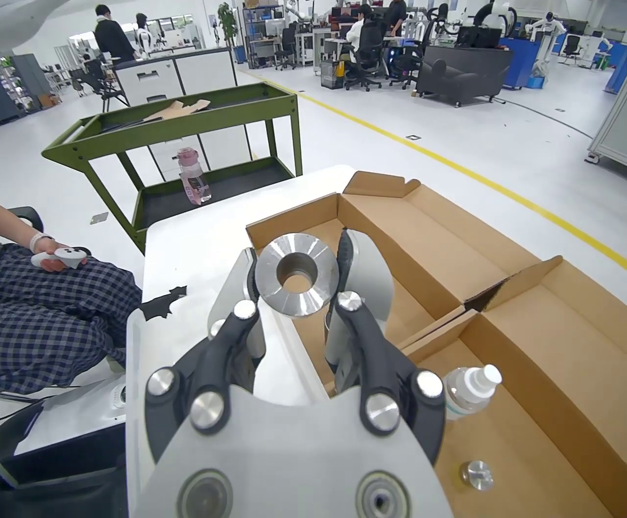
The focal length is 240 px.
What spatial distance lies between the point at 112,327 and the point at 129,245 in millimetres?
1040

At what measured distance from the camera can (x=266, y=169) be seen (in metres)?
1.10

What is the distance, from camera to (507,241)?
0.43 meters

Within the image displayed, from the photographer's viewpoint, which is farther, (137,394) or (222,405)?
(137,394)

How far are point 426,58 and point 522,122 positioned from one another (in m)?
1.50

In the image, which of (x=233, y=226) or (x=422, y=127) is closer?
(x=233, y=226)

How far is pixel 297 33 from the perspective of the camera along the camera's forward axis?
4.55 meters

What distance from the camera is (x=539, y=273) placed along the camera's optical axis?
339mm

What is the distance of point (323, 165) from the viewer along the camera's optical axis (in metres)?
2.07

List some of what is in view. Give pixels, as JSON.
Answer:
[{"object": "metal ring", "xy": [297, 280]}]

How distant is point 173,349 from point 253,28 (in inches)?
250.03

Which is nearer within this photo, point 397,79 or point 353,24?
point 353,24

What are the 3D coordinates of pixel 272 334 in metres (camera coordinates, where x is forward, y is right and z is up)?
(0.370, -0.046, -0.134)

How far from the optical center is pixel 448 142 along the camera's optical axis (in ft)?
7.20

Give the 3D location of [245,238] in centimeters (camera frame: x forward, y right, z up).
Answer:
(53.5, -12.7, 2.4)

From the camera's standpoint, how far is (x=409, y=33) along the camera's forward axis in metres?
3.83

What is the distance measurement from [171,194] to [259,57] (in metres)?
5.60

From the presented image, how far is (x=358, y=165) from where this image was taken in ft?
6.66
